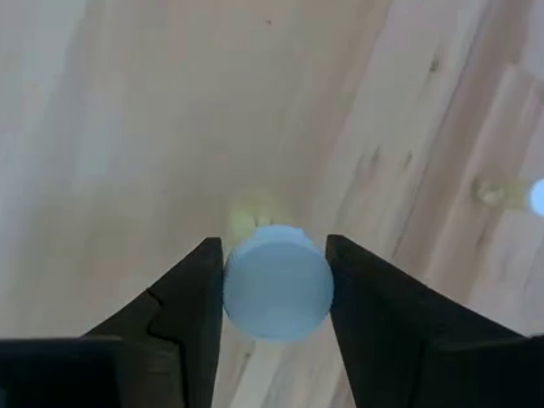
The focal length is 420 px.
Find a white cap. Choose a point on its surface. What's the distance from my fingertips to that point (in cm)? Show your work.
Where the fingertips would meet: at (272, 257), depth ≈ 11.0 cm
White cap: at (276, 286), depth ≈ 9.4 cm
Forward = object depth - fingertip depth = 9.4 - 11.0 = -1.6 cm
Right of the fingertips ≈ 0.0 cm
Down from the fingertips ≈ 0.4 cm
Distance = √(forward² + right² + down²) = √((-1.6)² + 0.0² + 0.4²) = 1.6 cm
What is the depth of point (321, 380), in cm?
32.7
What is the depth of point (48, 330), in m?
0.155
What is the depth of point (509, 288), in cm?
34.5
